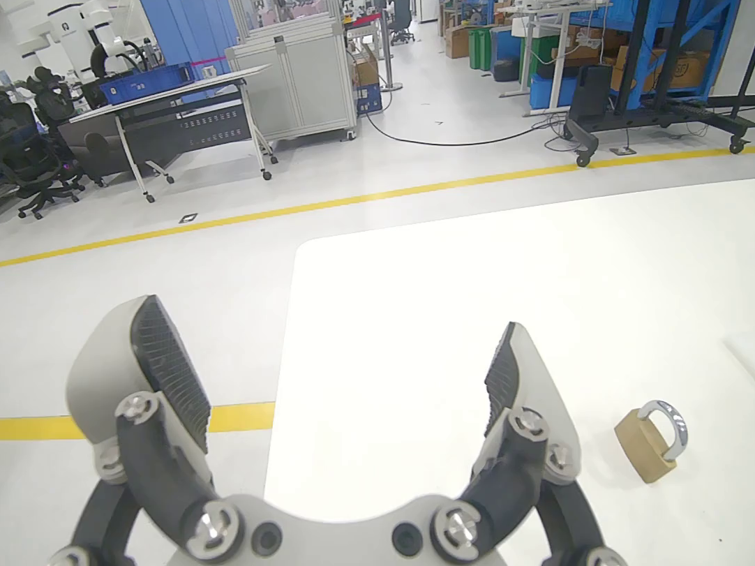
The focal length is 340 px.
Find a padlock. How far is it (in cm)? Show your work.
Location: (649, 453)
Endpoints: (636, 409), (675, 467)
Apparent size = sqrt((675 - 636)**2 + (467 - 409)**2) = 70 px
Real size ~ 4.4 cm
Depth = focal length * real size / apparent size = 340 * 4.4 / 70 = 21.4 cm
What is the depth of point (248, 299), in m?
1.65
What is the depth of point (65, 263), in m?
2.28
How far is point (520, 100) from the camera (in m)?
3.11
